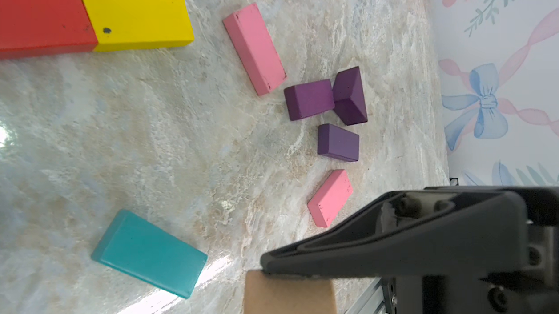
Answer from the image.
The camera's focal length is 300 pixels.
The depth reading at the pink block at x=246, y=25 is 23.0 cm.
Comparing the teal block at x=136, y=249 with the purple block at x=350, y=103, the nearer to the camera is the teal block.
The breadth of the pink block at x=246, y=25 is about 3.1 cm.
